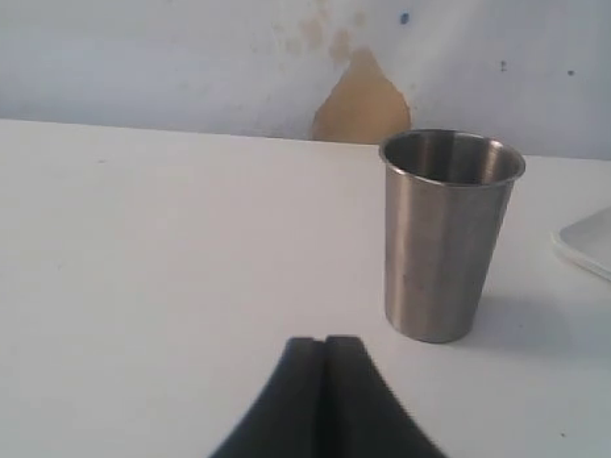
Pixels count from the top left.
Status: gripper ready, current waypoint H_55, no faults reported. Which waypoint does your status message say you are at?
My status message says I am at waypoint H_55.
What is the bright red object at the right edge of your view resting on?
The object at the right edge is white, not red, and it rests on the table.
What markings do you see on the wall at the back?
Tan patches and a few dark spots.
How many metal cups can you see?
Just one.
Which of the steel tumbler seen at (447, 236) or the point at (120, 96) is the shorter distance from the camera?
steel tumbler seen at (447, 236)
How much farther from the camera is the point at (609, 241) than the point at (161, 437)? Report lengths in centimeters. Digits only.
19.5
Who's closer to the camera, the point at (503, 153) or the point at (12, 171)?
point at (503, 153)
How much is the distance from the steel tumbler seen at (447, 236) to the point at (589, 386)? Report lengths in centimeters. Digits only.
12.6
